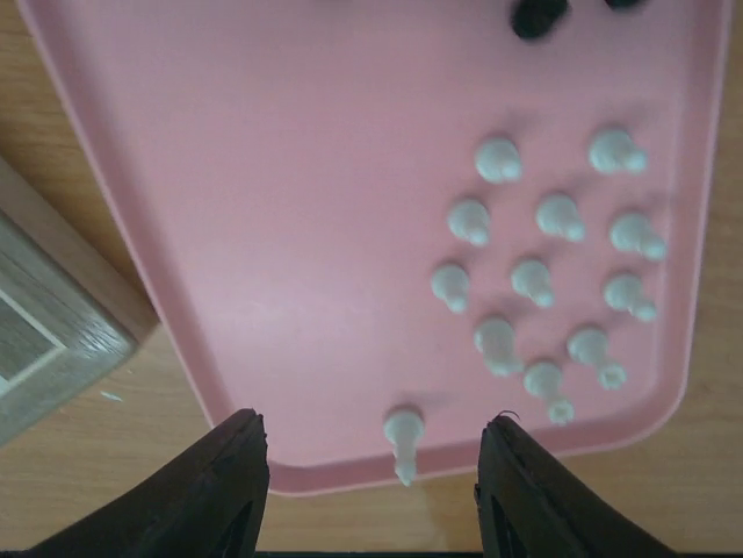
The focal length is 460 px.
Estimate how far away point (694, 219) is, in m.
0.175
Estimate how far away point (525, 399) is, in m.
0.224
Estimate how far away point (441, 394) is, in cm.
22.2
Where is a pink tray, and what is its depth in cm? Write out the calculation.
Pixel: (267, 209)
Opposite edges: (130, 247), (701, 247)
Size in pixels = 701 - 130 = 571 px
Real size: about 22.4 cm
Depth = focal length * real size / size in pixels = 460 * 22.4 / 571 = 18.0 cm
